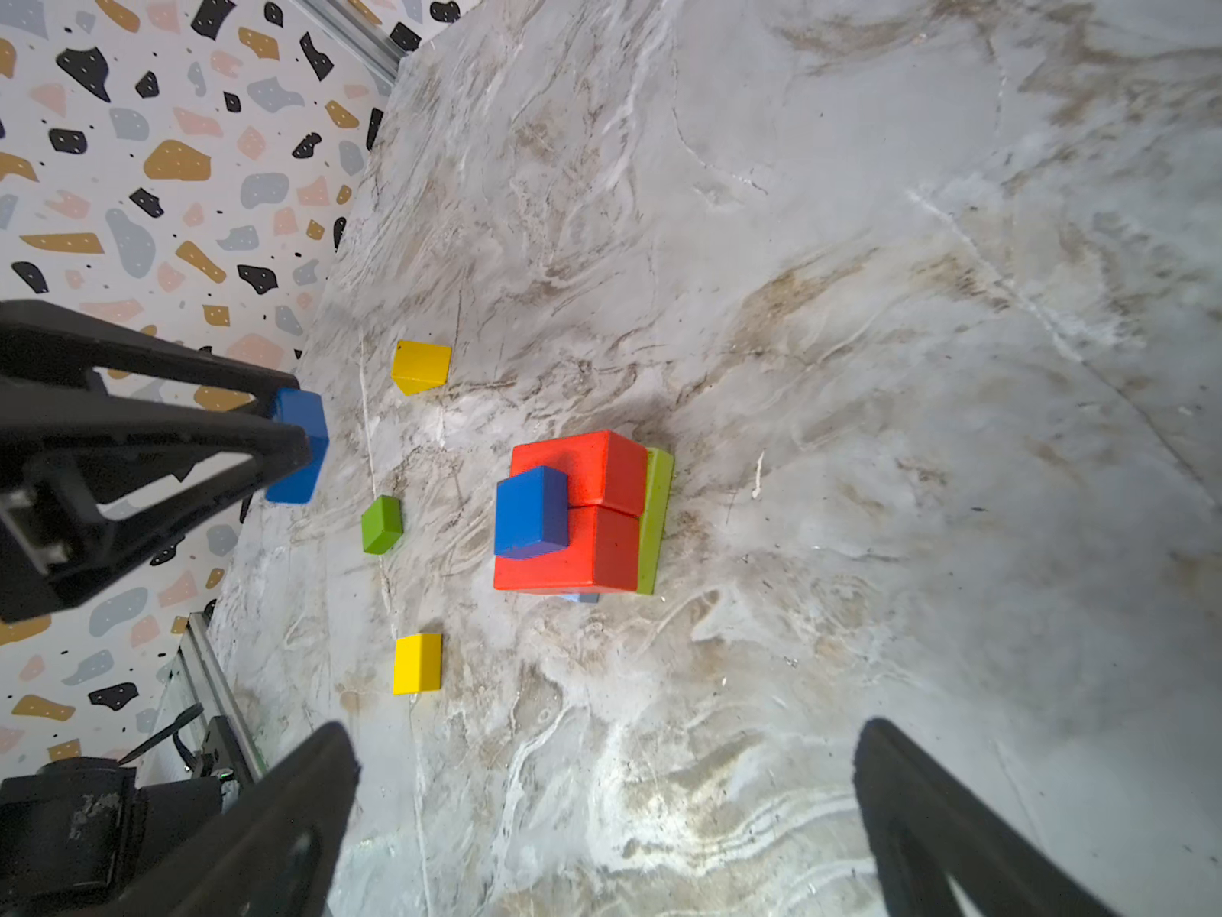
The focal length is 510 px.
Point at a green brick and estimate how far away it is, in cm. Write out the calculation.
Position in the image: (385, 513)
Edge pixels: (380, 497), (383, 553)
Apparent size = √((383 − 380)² + (553 − 497)²) = 56 px
Physical size ≈ 3.9 cm
Depth = focal length × physical size ÷ apparent size = 510 × 3.9 ÷ 56 = 35.5 cm
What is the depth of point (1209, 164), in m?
0.15
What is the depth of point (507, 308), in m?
0.36
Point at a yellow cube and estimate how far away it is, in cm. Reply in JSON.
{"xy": [415, 651], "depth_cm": 30.6}
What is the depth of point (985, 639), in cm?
15.2
